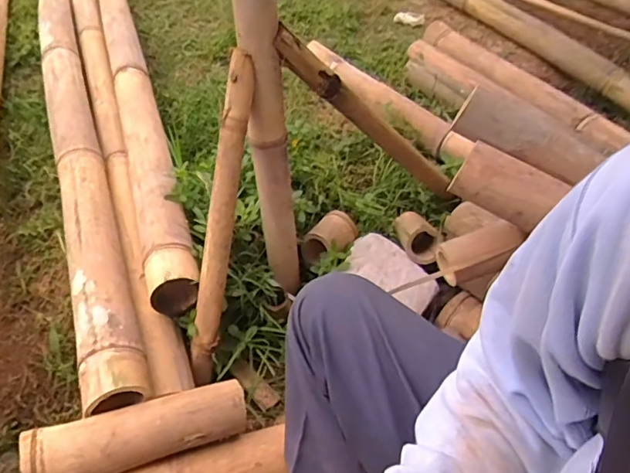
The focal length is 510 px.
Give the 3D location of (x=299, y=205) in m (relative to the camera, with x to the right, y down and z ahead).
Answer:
(-0.030, -0.057, 0.961)

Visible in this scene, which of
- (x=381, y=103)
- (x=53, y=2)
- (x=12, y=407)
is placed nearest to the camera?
(x=12, y=407)

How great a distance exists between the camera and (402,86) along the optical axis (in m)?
1.426

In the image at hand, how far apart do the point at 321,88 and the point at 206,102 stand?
62.9cm

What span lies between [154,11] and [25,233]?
96.7 centimetres

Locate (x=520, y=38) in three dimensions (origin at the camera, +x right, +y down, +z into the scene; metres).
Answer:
(0.629, -0.605, 1.575)

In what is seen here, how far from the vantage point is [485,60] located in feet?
4.625

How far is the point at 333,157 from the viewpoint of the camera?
1168 millimetres

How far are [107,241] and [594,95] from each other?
1314 millimetres

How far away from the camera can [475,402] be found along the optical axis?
0.423 metres

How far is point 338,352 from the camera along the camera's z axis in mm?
522

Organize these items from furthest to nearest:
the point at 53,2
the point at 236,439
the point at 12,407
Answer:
the point at 53,2 → the point at 12,407 → the point at 236,439

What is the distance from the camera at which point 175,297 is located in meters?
0.824

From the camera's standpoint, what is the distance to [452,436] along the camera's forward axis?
1.400 ft

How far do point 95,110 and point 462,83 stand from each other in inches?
35.74

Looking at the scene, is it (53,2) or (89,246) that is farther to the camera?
(53,2)

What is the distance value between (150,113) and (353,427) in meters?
0.816

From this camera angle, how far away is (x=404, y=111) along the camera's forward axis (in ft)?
3.855

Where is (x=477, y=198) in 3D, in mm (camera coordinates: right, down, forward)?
(241, -57, 762)

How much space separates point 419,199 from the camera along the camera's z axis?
1.125 metres

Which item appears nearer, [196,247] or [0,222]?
[196,247]

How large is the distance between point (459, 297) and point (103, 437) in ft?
2.106

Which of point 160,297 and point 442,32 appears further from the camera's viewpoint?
point 442,32
